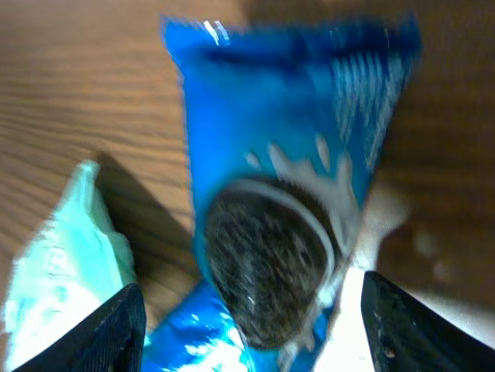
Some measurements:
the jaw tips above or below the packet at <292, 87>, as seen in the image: Below
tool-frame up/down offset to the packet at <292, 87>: Up by 5.9 cm
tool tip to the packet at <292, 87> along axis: 0.6 cm
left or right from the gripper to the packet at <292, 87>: Right
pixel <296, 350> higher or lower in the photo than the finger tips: Lower
